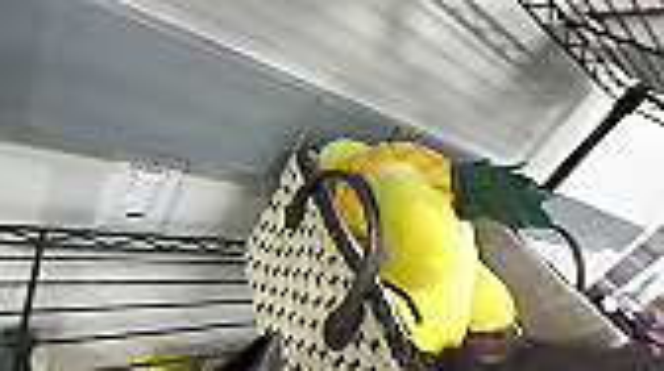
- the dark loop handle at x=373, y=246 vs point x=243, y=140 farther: point x=243, y=140
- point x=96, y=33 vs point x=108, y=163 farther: point x=108, y=163
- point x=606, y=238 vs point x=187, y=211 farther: point x=606, y=238
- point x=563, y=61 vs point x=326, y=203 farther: point x=563, y=61
